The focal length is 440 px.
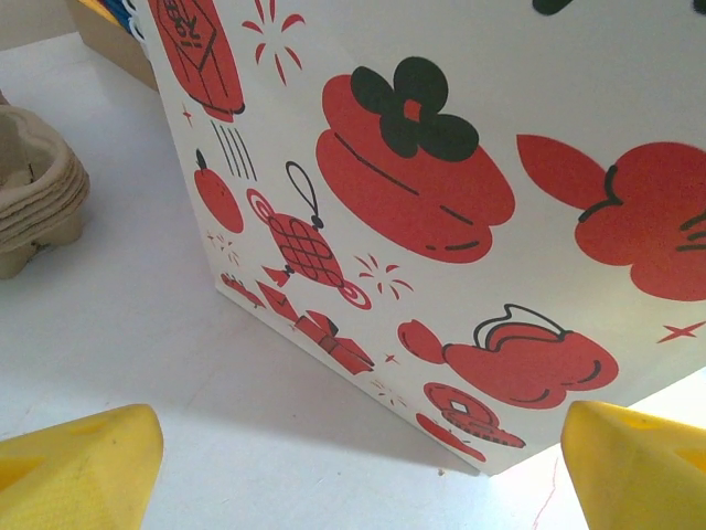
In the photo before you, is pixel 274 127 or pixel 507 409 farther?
pixel 507 409

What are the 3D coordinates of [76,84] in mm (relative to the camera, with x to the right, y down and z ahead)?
(-274, -178, 425)

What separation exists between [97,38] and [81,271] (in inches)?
10.97

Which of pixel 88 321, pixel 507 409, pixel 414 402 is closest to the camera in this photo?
pixel 507 409

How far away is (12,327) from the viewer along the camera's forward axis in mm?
272

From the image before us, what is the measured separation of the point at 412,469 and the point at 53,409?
20.6 centimetres

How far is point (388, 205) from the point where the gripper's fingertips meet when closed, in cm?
6.5

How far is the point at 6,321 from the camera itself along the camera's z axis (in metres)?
0.274

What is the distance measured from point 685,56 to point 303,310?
188mm

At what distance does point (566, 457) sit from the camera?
9.4 centimetres

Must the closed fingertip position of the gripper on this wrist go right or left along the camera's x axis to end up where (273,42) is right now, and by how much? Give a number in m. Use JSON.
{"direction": "left", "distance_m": 0.023}

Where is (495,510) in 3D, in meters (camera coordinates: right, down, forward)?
(0.076, 0.132, 0.230)

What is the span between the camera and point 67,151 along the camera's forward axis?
0.893 ft

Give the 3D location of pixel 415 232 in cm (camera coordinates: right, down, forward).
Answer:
(1.9, -1.0, 13.1)

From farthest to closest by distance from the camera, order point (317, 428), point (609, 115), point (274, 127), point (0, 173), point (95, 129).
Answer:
1. point (95, 129)
2. point (0, 173)
3. point (317, 428)
4. point (274, 127)
5. point (609, 115)

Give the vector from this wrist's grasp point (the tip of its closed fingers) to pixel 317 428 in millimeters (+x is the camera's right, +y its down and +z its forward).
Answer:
(-22, 59, 155)

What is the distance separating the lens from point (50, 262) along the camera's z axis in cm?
30.2

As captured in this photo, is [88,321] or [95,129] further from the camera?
[95,129]

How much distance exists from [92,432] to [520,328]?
113mm

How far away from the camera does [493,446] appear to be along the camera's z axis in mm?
206

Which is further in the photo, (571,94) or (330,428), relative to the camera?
(330,428)

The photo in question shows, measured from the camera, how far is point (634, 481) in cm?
7.1

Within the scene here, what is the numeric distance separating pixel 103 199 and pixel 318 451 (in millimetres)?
256

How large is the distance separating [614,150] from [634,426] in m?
0.051

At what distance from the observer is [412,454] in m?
0.244

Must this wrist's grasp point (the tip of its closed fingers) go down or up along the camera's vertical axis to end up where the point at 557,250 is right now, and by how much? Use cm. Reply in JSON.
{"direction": "up", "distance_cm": 3.8}

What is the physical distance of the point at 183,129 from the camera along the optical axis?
0.178 metres
